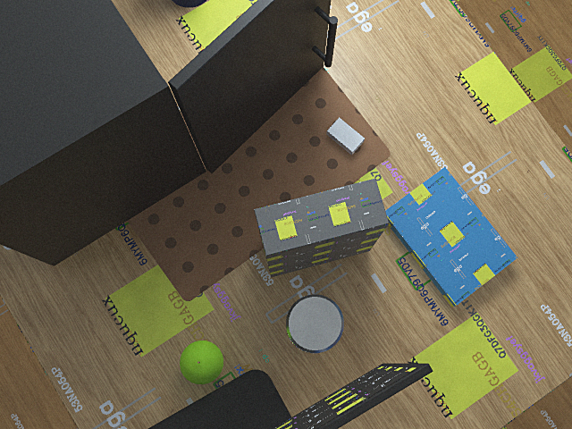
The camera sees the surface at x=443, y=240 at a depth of 104.2 centimeters.
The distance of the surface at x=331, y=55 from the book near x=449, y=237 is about 32.2 centimeters.
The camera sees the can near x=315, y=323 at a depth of 101.1 centimeters.
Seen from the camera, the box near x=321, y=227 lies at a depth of 85.1 centimeters.
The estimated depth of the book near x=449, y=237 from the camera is 104.3 centimeters.
